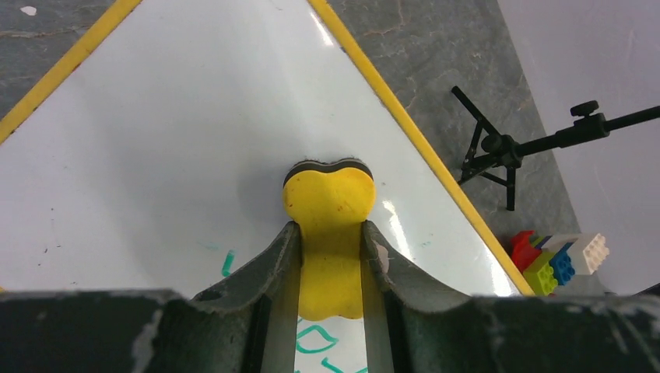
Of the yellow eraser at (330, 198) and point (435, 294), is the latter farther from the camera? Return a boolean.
false
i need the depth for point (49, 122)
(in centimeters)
approximately 13.4 cm
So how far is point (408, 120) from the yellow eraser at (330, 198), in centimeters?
approximately 4.7 cm
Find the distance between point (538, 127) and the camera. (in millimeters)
approximately 572 mm
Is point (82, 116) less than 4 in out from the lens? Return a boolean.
false
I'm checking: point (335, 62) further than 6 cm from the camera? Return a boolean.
true
